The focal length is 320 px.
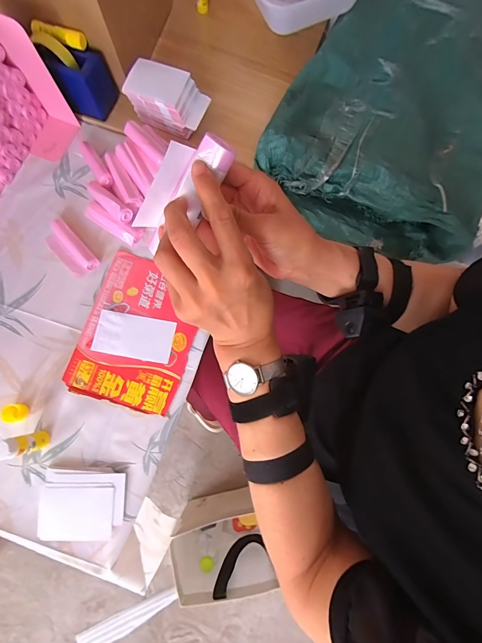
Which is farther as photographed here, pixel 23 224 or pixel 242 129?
pixel 242 129

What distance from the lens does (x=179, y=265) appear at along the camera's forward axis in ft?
0.819

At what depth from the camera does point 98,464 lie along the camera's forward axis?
555mm

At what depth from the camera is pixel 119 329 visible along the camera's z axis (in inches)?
23.86

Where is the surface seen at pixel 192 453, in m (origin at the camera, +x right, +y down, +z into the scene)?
(-0.160, 0.433, 1.055)

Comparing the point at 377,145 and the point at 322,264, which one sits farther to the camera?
the point at 377,145

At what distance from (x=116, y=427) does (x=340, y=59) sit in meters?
0.861

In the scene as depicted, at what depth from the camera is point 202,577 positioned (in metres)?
0.807

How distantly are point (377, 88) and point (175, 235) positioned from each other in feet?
2.265

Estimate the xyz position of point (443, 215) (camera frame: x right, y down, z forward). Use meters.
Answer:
(0.390, -0.204, 0.618)

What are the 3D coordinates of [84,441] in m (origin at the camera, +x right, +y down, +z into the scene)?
(-0.274, 0.210, 0.562)

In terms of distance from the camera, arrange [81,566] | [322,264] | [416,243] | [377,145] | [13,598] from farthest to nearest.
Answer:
1. [13,598]
2. [416,243]
3. [377,145]
4. [81,566]
5. [322,264]

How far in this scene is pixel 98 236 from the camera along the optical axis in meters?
0.647

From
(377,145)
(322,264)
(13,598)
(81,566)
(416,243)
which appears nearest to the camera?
(322,264)

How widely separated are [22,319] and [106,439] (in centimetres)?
28.1

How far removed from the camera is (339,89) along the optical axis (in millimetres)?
685

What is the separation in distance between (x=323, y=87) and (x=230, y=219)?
0.630 m

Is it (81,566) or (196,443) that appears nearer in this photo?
(81,566)

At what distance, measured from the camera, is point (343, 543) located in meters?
0.298

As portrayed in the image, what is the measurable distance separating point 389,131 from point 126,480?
817mm

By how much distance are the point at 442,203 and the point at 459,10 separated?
0.462m

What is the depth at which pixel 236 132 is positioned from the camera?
2.403 ft

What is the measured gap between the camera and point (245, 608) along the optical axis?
98.4 cm
